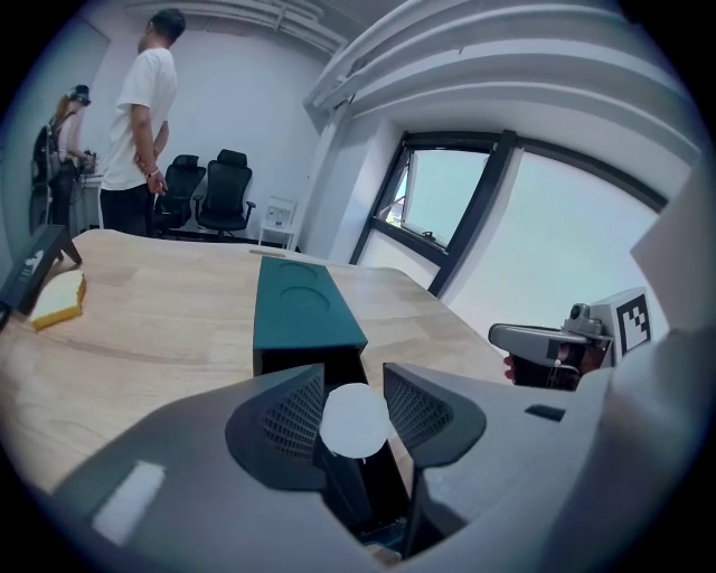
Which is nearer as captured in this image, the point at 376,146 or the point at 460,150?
the point at 460,150

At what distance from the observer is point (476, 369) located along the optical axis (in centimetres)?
37.2

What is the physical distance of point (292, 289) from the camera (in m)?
0.278

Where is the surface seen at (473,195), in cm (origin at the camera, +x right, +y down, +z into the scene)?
(70.3, -54.0, 83.2)

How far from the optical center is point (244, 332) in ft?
0.780

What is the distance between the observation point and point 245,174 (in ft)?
5.031

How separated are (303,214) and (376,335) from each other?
1.885m

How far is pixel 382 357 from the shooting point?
312 millimetres

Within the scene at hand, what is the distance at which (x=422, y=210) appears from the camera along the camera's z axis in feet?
4.758

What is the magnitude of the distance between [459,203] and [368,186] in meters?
0.785

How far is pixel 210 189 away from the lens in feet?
4.463

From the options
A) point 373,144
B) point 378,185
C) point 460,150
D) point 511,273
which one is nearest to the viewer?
point 511,273

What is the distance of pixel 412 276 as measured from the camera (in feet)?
4.068

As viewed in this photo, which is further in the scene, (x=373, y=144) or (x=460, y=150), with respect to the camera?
(x=373, y=144)

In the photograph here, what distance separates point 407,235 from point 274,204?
1757 millimetres

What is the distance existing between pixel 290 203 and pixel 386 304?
2154 mm

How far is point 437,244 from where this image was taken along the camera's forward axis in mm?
1337

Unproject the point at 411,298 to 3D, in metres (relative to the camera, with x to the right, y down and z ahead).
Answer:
(0.209, 0.054, 0.638)

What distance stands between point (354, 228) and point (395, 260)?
1.727ft

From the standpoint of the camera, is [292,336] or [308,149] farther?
[308,149]

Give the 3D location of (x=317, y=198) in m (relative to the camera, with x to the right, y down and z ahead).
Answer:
(-0.534, -1.145, 2.075)

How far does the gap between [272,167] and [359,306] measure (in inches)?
89.34

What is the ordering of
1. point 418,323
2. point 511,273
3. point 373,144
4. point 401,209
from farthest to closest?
point 401,209
point 373,144
point 511,273
point 418,323
